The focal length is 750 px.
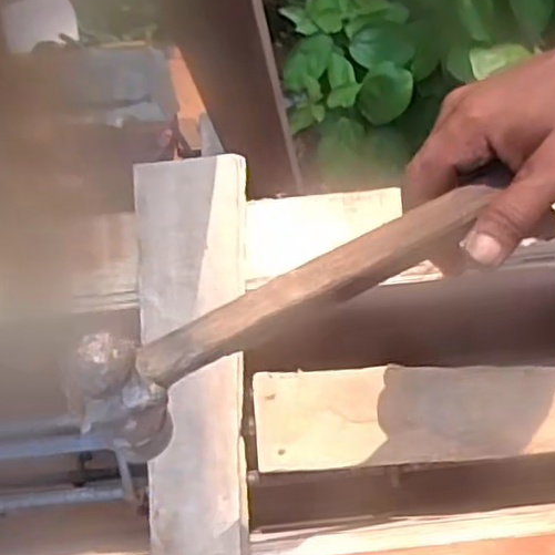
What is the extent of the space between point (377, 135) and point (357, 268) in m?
1.198

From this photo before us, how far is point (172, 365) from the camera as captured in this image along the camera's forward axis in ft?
1.029

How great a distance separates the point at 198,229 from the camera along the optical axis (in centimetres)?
47.3

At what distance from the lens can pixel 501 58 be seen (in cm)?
119.1

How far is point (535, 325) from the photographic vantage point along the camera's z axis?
2.212ft

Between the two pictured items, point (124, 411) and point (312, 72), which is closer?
point (124, 411)

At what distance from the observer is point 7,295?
0.498 m

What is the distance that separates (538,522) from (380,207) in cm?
22.0

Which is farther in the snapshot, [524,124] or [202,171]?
[202,171]

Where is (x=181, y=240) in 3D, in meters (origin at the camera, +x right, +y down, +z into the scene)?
(-0.059, -0.023, 0.474)

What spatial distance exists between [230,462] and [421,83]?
120.2 cm

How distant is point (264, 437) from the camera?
1.592 feet

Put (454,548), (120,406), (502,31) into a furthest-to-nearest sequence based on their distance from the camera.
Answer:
(502,31) > (454,548) > (120,406)

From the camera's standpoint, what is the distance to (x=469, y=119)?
347 mm

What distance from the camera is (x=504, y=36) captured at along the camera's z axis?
1363 mm

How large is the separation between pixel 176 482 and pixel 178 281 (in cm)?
11.9

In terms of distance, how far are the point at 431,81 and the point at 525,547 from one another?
1.227 metres

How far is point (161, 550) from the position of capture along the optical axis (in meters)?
0.432

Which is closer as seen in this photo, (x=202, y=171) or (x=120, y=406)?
(x=120, y=406)

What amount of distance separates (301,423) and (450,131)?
221 millimetres

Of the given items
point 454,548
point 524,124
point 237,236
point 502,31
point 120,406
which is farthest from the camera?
point 502,31

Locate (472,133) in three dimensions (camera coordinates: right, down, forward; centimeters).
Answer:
(9.2, -6.8, 34.6)

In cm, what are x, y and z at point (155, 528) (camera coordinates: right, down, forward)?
(-6.9, 14.4, 43.5)
